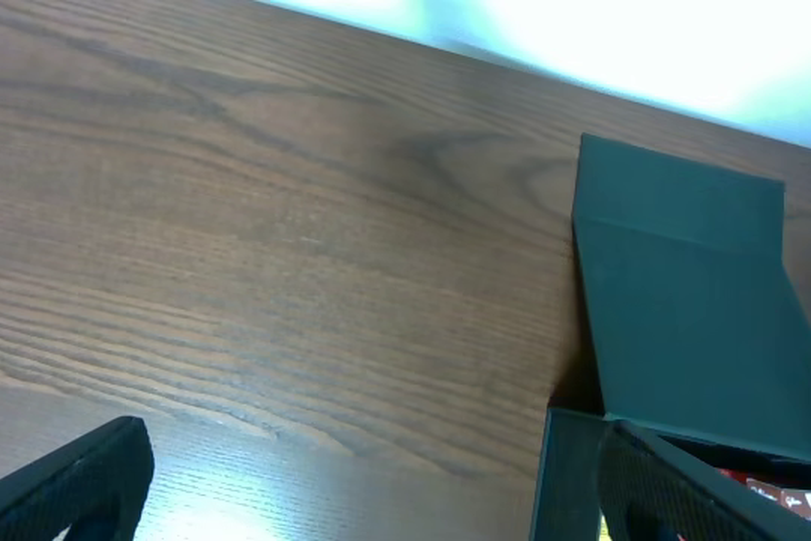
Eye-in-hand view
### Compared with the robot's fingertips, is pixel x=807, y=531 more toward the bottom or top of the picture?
Bottom

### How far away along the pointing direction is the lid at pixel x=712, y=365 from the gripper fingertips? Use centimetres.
21.8 centimetres

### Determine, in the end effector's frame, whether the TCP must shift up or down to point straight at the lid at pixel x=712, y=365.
Down

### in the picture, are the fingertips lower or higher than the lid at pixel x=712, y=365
Lower

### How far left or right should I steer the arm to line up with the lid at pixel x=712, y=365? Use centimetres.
Right 25.2 centimetres

